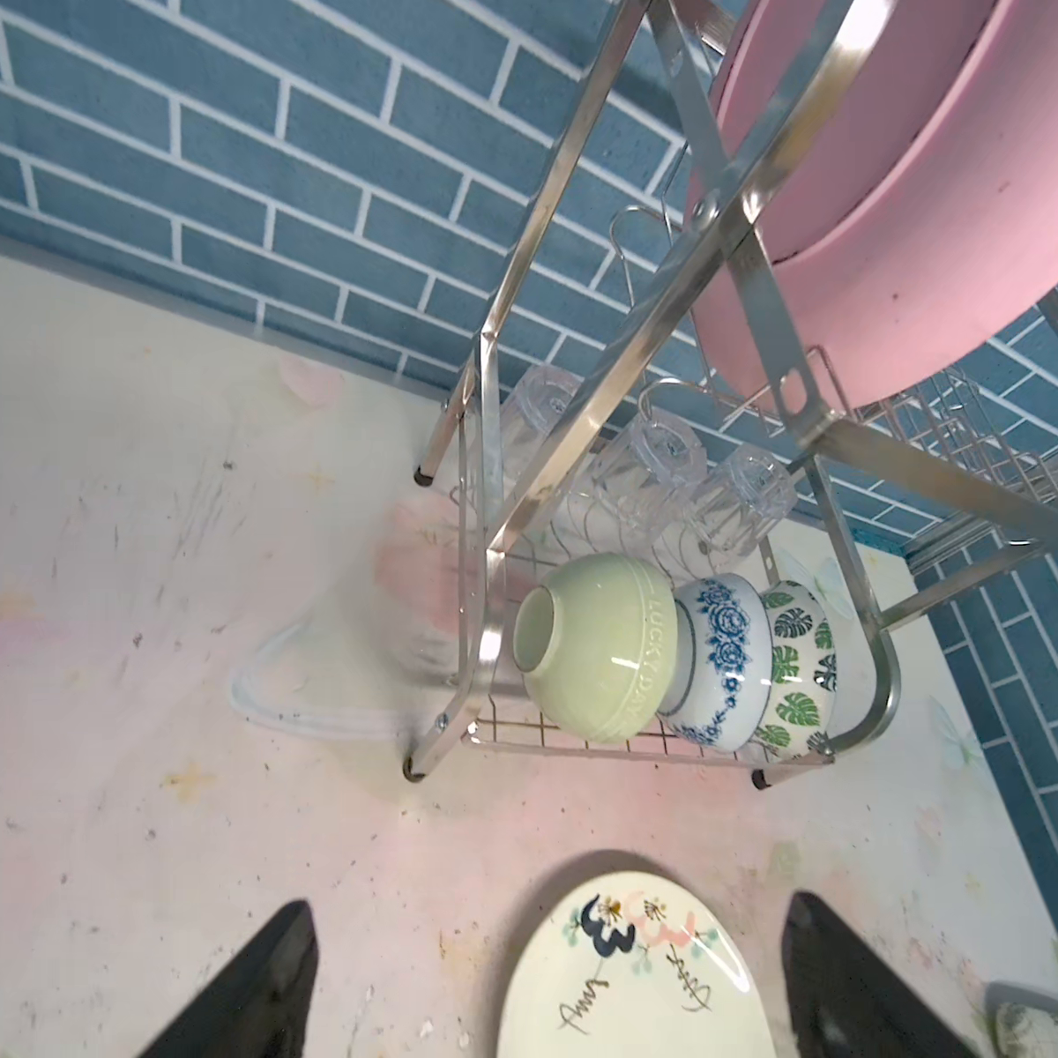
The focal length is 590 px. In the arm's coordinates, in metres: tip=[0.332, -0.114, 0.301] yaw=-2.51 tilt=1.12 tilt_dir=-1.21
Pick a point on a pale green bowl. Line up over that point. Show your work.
Pale green bowl: at (592, 646)
Where the gripper would land: (271, 982)
Offset right in the picture ~ 0.118 m
Offset up in the picture ~ 0.144 m
Picture right, in the arm's axes = (cos(yaw), sin(yaw)) = (cos(-2.51), sin(-2.51)) = (-0.807, -0.590)
Picture up, in the arm's axes = (-sin(yaw), cos(yaw)) = (0.590, -0.807)
Move = offset right * picture right + offset up * picture up = 0.118 * (-0.807, -0.590) + 0.144 * (0.590, -0.807) = (-0.010, -0.186) m
Target = tip + move = (0.332, -0.114) + (-0.010, -0.186) = (0.322, -0.300) m
Distance to move = sqrt((-0.010)**2 + (-0.186)**2) = 0.186 m
Already lined up (within 0.02 m)? 0.186 >= 0.02, so no
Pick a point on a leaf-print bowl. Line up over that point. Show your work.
Leaf-print bowl: at (802, 668)
Where the gripper would land: (271, 982)
Offset right in the picture ~ 0.277 m
Offset up in the picture ~ 0.160 m
Picture right, in the arm's axes = (cos(yaw), sin(yaw)) = (cos(-2.51), sin(-2.51)) = (-0.807, -0.590)
Picture up, in the arm's axes = (-sin(yaw), cos(yaw)) = (0.590, -0.807)
Move = offset right * picture right + offset up * picture up = 0.277 * (-0.807, -0.590) + 0.160 * (0.590, -0.807) = (-0.129, -0.293) m
Target = tip + move = (0.332, -0.114) + (-0.129, -0.293) = (0.203, -0.407) m
Distance to move = sqrt((-0.129)**2 + (-0.293)**2) = 0.320 m
Already lined up (within 0.02 m)? 0.320 >= 0.02, so no
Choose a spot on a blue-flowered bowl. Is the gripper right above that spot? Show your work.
Blue-flowered bowl: at (720, 659)
Where the gripper would land: (271, 982)
Offset right in the picture ~ 0.210 m
Offset up in the picture ~ 0.155 m
Picture right, in the arm's axes = (cos(yaw), sin(yaw)) = (cos(-2.51), sin(-2.51)) = (-0.807, -0.590)
Picture up, in the arm's axes = (-sin(yaw), cos(yaw)) = (0.590, -0.807)
Move = offset right * picture right + offset up * picture up = 0.210 * (-0.807, -0.590) + 0.155 * (0.590, -0.807) = (-0.078, -0.249) m
Target = tip + move = (0.332, -0.114) + (-0.078, -0.249) = (0.254, -0.363) m
Distance to move = sqrt((-0.078)**2 + (-0.249)**2) = 0.261 m
Lined up (within 0.02 m)? 0.261 >= 0.02, so no
